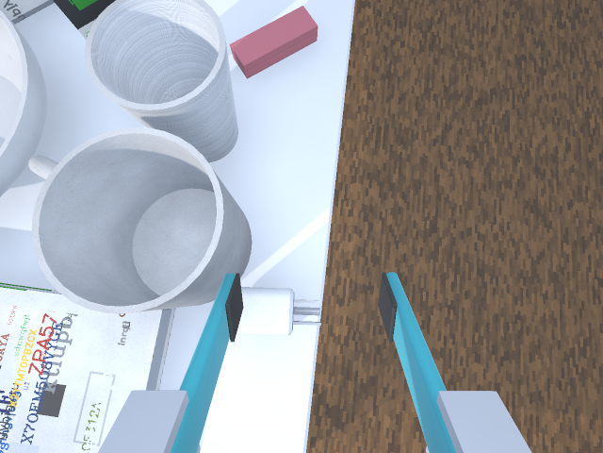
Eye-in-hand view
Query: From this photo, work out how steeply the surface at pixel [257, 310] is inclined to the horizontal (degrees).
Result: 0°
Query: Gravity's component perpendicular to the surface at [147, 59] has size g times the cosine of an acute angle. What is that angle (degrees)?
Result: 83°
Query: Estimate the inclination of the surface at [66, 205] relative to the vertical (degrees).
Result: 0°
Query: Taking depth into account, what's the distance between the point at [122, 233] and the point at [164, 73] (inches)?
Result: 4.1 inches
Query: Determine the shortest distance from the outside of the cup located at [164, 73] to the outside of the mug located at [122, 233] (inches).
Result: 0.3 inches
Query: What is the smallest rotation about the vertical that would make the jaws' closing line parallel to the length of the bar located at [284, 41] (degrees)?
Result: 32°
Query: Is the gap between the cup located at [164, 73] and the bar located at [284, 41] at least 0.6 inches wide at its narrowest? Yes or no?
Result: yes
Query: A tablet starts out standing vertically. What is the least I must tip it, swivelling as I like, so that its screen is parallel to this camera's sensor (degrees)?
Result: 79°
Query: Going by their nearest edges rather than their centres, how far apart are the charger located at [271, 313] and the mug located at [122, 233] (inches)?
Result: 0.3 inches
